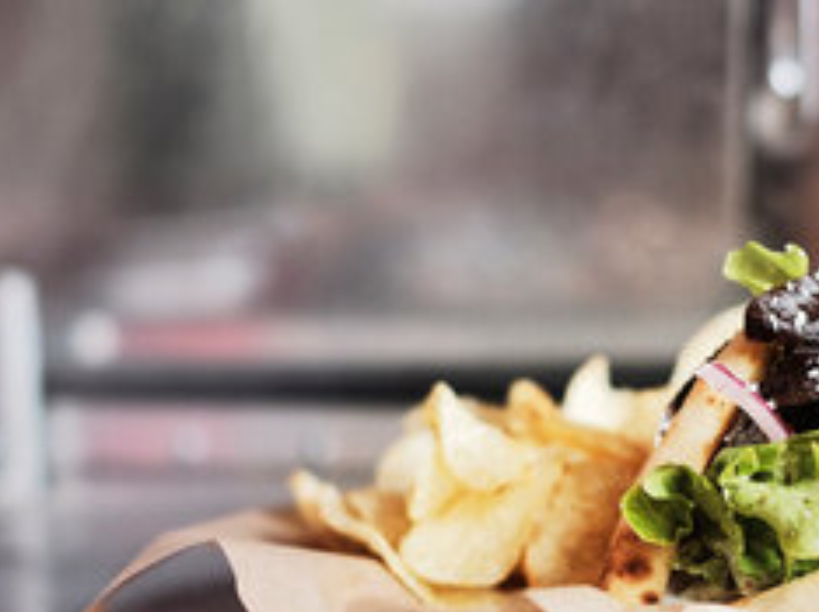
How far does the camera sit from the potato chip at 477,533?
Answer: 500 mm
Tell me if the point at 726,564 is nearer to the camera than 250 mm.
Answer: No
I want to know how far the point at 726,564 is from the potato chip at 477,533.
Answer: 60 mm
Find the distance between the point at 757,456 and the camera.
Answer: 476 mm
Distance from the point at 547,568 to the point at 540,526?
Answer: 12 mm
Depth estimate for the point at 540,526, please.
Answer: 501 mm
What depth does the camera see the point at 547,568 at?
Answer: 495 mm
